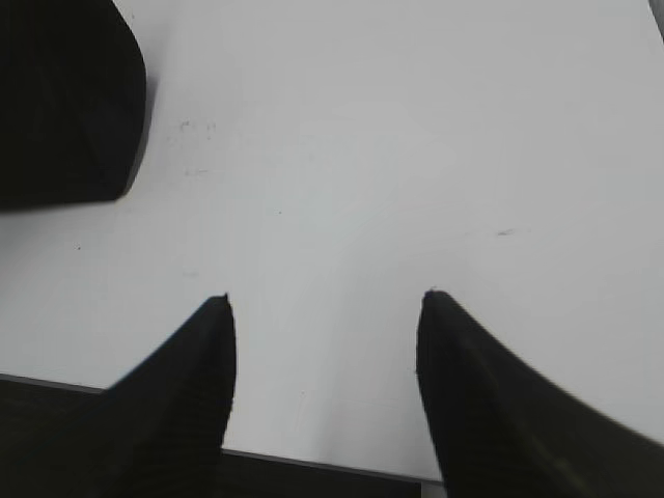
Input: Up or down, and how much, to bring the fingers in line with the bag at pixel 61,103 in the wrist camera picture (centimetres)? Number only. Count up as positive.
Output: +0.8
Input: How far in the gripper's pointing direction does the bag at pixel 61,103 lie beyond the fingertips (centimetres)? Number only.
Output: 25.7
Input: Figure out whether the bag at pixel 61,103 lies left or right of the hand.
Output: left
